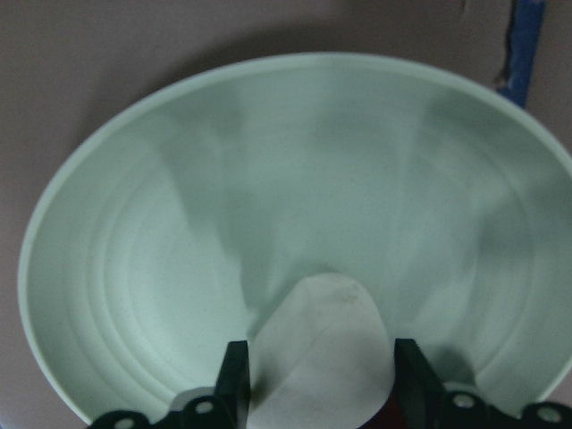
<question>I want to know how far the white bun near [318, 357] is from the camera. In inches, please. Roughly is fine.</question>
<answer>5 inches</answer>
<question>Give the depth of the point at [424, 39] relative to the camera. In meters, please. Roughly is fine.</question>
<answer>0.12 meters</answer>
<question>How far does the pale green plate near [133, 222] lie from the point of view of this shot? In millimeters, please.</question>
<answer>143 millimeters</answer>
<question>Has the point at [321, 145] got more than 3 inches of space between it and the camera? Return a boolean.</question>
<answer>true</answer>
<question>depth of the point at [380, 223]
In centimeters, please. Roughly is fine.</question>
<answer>15 centimeters</answer>
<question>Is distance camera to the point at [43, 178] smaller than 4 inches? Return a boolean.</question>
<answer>false</answer>
